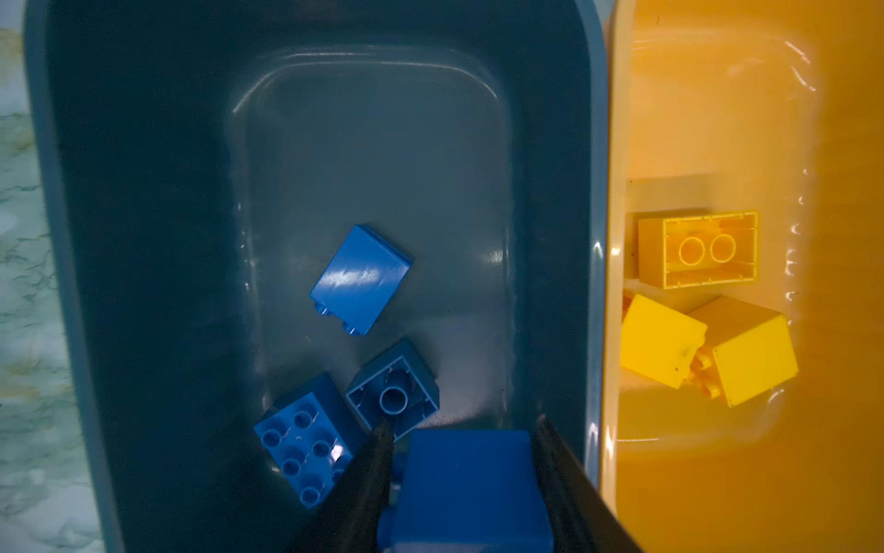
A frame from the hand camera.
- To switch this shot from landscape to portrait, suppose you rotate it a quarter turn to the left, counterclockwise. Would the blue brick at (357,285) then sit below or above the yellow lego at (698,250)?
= below
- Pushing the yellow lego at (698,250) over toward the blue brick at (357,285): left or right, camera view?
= left
